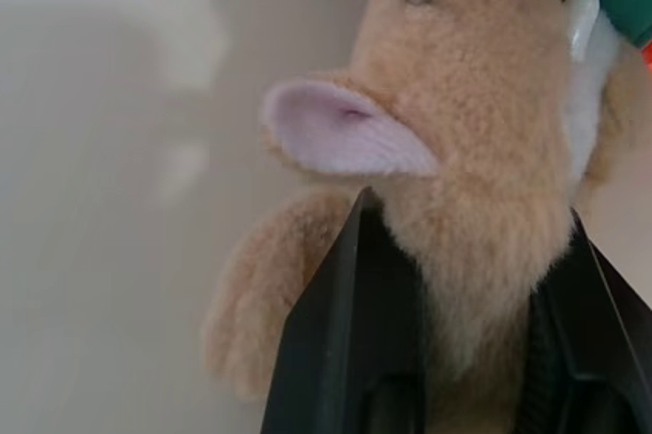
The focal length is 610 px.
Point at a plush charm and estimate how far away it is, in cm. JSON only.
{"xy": [484, 105], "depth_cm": 7.0}
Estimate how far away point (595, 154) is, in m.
0.094
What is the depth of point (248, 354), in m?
0.080
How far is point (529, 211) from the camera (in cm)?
6.7
